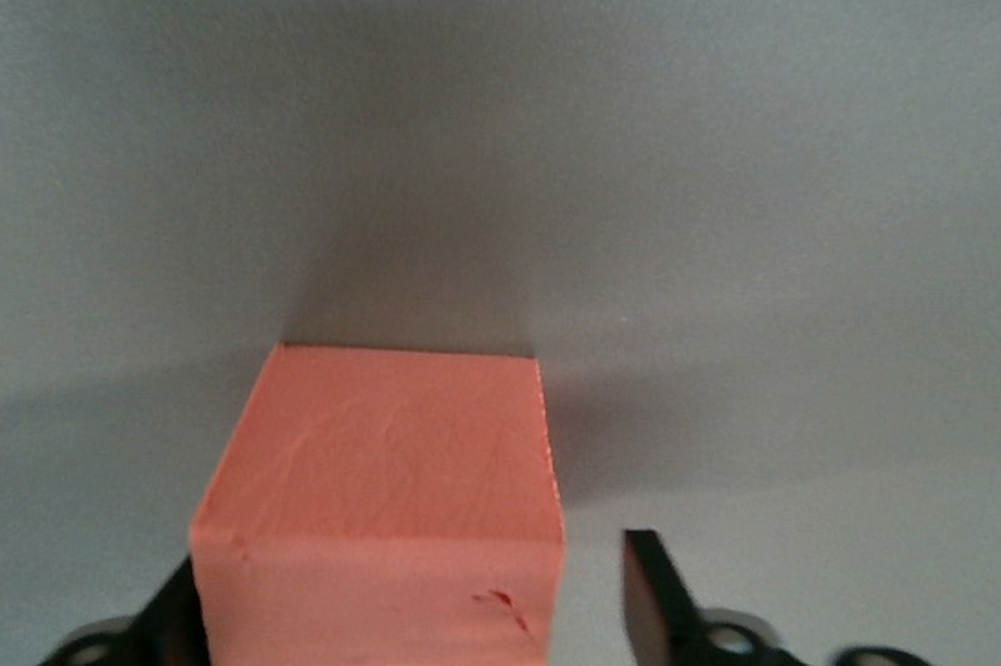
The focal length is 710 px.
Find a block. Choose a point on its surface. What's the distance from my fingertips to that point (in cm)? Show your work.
Where the fingertips would meet: pixel (432, 549), depth ≈ 16.4 cm
Block: pixel (377, 527), depth ≈ 12.1 cm
Ahead = object depth − fingertip depth = 12.1 − 16.4 = -4.3 cm
Right of the fingertips ≈ -0.6 cm
Down from the fingertips ≈ -1.9 cm
Total distance = √(ahead² + right² + down²) = √((-4.3)² + (-0.6)² + (-1.9)²) = 4.7 cm
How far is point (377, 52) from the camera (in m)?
0.14
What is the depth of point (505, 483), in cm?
13.2
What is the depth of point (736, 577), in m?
0.21
